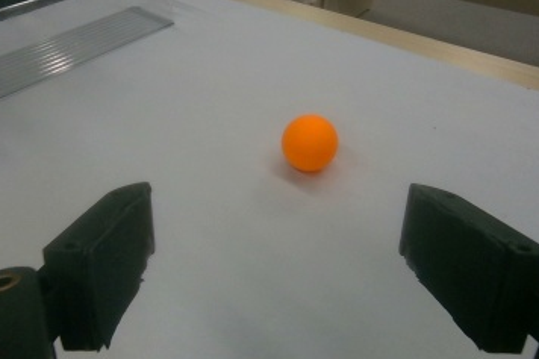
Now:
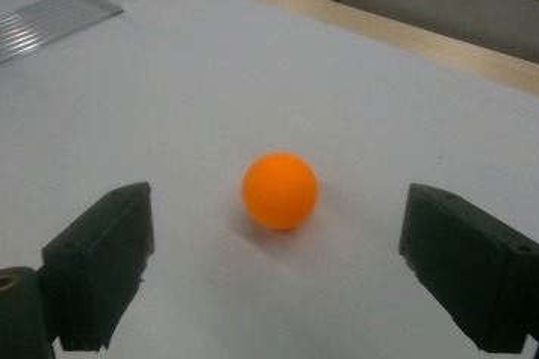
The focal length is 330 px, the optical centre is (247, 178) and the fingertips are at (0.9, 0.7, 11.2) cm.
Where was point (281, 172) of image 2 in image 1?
[311, 127]
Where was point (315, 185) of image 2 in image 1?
[337, 140]
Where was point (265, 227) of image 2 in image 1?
[298, 169]
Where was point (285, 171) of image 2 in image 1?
[315, 126]
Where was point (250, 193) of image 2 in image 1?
[288, 142]
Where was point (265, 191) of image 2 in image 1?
[299, 141]
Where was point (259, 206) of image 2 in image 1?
[294, 152]
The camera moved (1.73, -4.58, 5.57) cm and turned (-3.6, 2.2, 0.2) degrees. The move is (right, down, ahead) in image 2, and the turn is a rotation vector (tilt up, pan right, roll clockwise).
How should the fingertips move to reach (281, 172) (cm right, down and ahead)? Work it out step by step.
In image 1: (311, 127)
Lens distortion: small
With the camera's turn undone = (311, 127) rotated by (3.6, -2.2, -0.2) degrees = (298, 106)
Shift in y = 106 − 172 = -66 px
Pixels from centre = 106 − 178 = -72 px
Depth = (focal length × move down − pixels from centre × move ahead) ÷ shift = (330 × (-4.58) − (-72) × 5.57) ÷ (-66) = (-1511.4 − (-401.04)) ÷ (-66) = -1110.36 ÷ (-66) = 16.8 cm
Right of the camera = (x − centre x) × depth ÷ focal length = (281 − 247) × 16.8 ÷ 330 = 1.7 cm
Down from the camera = (y − centre y) × depth ÷ focal length = (172 − 178) × 16.8 ÷ 330 = -0.3 cm
Offset = (right, down, depth) − fingertips = (1.7, -0.3, 16.8) − (0.9, 0.7, 11.2) = (0.8, -1.0, 5.6) cm
Would the fingertips close on that exact spot? no
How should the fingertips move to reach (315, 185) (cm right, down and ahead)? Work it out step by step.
In image 1: (337, 140)
Lens distortion: small
With the camera's turn undone = (337, 140) rotated by (3.6, -2.2, -0.2) degrees = (324, 119)
Shift in y = 119 − 185 = -66 px
Pixels from centre = 119 − 178 = -59 px
Depth = (focal length × move down − pixels from centre × move ahead) ÷ shift = (330 × (-4.58) − (-59) × 5.57) ÷ (-66) = (-1511.4 − (-328.63)) ÷ (-66) = -1182.77 ÷ (-66) = 17.9 cm
Right of the camera = (x − centre x) × depth ÷ focal length = (315 − 247) × 17.9 ÷ 330 = 3.7 cm
Down from the camera = (y − centre y) × depth ÷ focal length = (185 − 178) × 17.9 ÷ 330 = 0.4 cm
Offset = (right, down, depth) − fingertips = (3.7, 0.4, 17.9) − (0.9, 0.7, 11.2) = (2.8, -0.3, 6.7) cm
Would the fingertips close on that exact spot? no
